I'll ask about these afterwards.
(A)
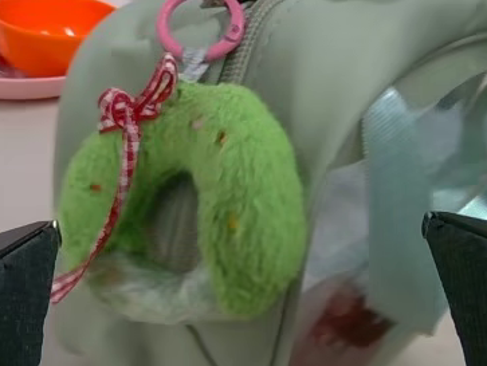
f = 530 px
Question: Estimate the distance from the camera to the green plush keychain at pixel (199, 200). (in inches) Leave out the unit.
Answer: 4.5

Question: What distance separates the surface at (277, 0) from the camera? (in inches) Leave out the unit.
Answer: 5.6

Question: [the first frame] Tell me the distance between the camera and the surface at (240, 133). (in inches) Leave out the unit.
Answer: 4.3

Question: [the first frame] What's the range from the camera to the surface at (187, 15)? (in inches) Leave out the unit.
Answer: 5.9

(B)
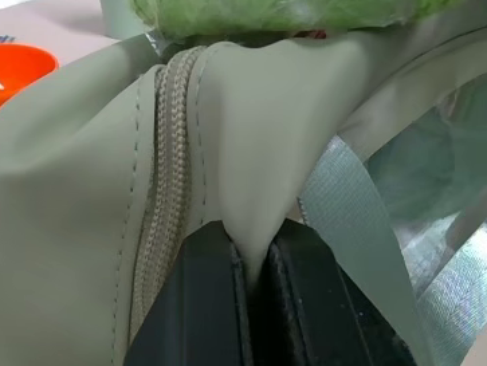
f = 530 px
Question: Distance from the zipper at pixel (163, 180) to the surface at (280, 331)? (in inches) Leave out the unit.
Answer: 1.8

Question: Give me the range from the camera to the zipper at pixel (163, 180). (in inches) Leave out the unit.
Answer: 4.0

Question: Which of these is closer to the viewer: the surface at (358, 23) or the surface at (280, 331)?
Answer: surface at (280, 331)

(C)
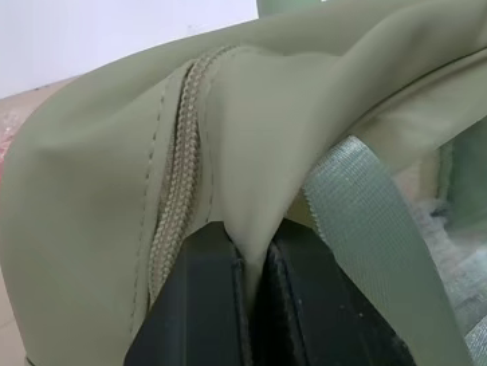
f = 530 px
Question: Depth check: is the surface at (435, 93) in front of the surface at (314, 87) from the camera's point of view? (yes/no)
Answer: No.

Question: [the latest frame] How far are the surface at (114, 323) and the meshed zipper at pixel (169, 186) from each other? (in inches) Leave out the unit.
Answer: 1.4

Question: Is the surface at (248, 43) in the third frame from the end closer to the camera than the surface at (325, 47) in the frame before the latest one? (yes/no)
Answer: No.

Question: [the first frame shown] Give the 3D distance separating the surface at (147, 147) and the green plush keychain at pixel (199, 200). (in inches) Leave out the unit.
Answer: 0.8

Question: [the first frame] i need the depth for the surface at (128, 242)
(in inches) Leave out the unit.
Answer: 5.1

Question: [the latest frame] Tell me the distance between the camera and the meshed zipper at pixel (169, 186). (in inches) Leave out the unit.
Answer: 4.0

